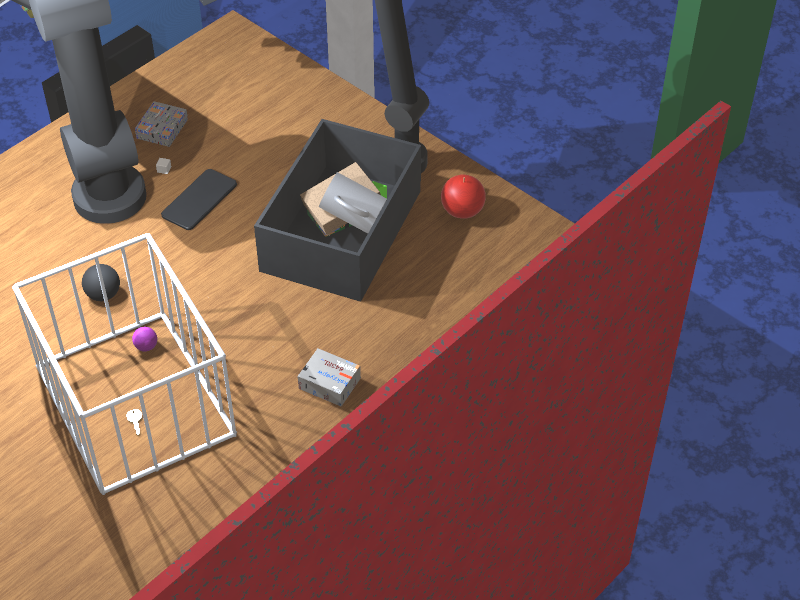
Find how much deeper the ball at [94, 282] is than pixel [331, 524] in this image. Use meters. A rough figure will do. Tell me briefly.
Around 0.6 meters, I think.

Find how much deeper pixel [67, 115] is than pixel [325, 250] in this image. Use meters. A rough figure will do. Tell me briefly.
Around 0.4 meters, I think.

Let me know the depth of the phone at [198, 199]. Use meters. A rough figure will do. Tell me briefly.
Somewhere near 2.8 meters.

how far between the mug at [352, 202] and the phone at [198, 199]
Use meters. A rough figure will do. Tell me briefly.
approx 0.3 meters

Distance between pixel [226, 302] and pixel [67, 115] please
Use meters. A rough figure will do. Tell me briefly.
Around 0.6 meters, point to point.

